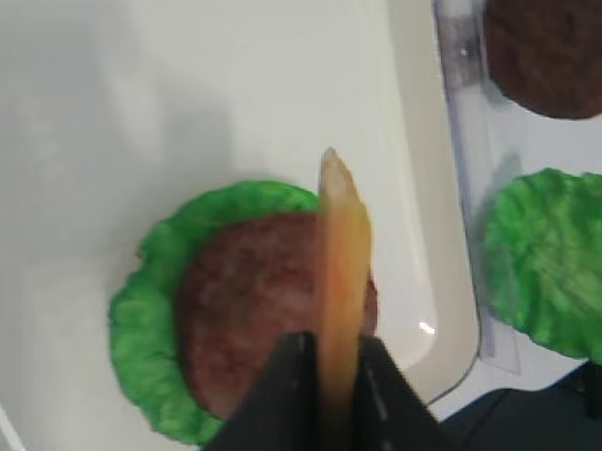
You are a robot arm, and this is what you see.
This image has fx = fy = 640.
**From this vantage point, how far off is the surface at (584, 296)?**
Somewhere near 14.0 in.

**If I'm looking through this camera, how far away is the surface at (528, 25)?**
Approximately 12.7 in.

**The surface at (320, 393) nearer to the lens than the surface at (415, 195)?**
yes

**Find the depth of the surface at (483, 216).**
Depth: 14.7 in.

